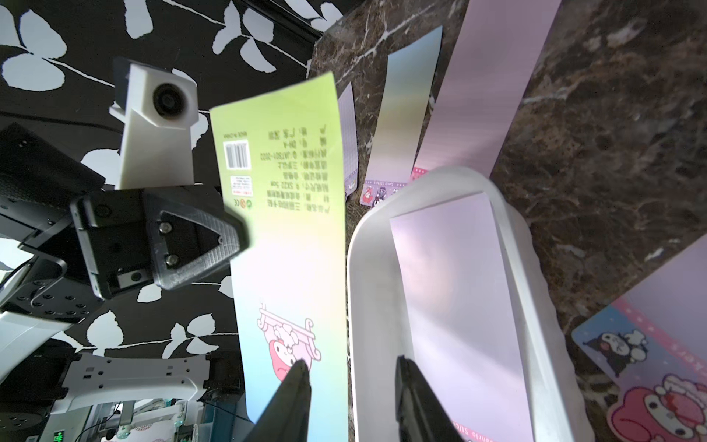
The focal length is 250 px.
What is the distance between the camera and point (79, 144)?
0.548 meters

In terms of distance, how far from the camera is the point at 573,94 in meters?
0.176

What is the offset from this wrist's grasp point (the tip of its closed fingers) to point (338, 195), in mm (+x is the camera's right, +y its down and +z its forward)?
(-5, -63, 11)

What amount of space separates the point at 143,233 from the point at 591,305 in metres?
0.290

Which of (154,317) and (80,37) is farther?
(154,317)

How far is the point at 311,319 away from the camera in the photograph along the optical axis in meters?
0.132

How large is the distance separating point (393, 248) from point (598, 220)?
0.499ft

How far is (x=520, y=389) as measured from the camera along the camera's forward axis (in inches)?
6.82

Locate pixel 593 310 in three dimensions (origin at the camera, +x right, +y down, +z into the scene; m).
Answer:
(0.150, 0.048, 0.152)

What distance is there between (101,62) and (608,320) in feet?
2.869

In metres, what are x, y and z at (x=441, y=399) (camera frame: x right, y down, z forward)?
(0.082, 0.143, 0.221)

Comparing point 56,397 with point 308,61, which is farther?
point 308,61

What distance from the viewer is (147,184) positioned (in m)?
0.175

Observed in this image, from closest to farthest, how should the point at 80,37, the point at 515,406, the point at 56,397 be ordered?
the point at 515,406 → the point at 56,397 → the point at 80,37

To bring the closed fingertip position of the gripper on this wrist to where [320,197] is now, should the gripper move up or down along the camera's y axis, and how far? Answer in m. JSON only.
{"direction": "up", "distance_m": 0.063}

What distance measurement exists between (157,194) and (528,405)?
27.8 centimetres

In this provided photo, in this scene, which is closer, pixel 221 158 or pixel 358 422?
pixel 221 158

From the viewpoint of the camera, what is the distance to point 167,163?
178mm

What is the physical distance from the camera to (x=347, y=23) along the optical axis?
511mm

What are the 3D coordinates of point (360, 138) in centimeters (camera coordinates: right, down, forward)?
(1.7, -13.5, 40.7)

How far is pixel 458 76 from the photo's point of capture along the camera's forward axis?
0.852 ft

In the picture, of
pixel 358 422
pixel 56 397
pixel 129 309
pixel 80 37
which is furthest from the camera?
pixel 129 309

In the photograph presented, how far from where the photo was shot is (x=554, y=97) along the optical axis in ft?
0.609

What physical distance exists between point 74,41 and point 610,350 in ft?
2.963

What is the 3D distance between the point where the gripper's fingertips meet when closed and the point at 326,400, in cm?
6.2

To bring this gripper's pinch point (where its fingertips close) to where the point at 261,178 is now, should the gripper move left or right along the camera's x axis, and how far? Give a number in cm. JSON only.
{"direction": "left", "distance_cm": 4.6}

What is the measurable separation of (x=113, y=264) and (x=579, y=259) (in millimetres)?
297
